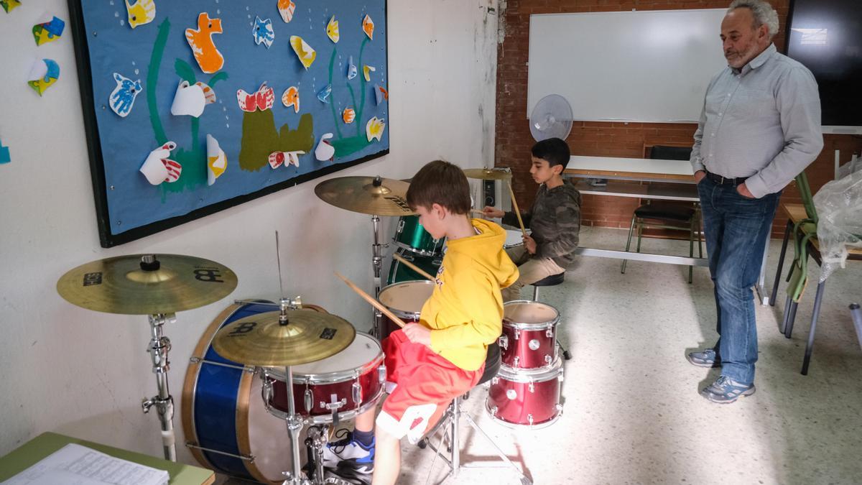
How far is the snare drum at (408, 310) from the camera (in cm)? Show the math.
Edge pixels: (385, 286), (385, 338)
Real size ~ 20.5 cm
Size in pixels = 338 - 286 = 52 px
Focal length ~ 620 px
Depth = focal length * real size / size in pixels = 620 * 20.5 / 52 = 244.4 cm
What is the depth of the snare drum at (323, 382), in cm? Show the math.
Edge pixels: (264, 403), (384, 356)
Real size ~ 36.8 cm
Size in pixels = sqrt((384 - 264)**2 + (403 - 356)**2) = 129 px
Depth = focal length * real size / size in pixels = 620 * 36.8 / 129 = 176.9 cm
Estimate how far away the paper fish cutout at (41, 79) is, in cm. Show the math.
Edge pixels: (56, 61), (30, 87)
Real size ~ 8.4 cm
Size in pixels = sqrt((56 - 30)**2 + (87 - 61)**2) = 37 px
Depth = focal length * real size / size in pixels = 620 * 8.4 / 37 = 140.8 cm
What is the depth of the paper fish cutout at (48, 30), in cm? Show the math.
Edge pixels: (33, 37), (65, 22)
Real size ~ 8.0 cm
Size in pixels = sqrt((65 - 33)**2 + (37 - 22)**2) = 35 px
Depth = focal length * real size / size in pixels = 620 * 8.0 / 35 = 141.7 cm
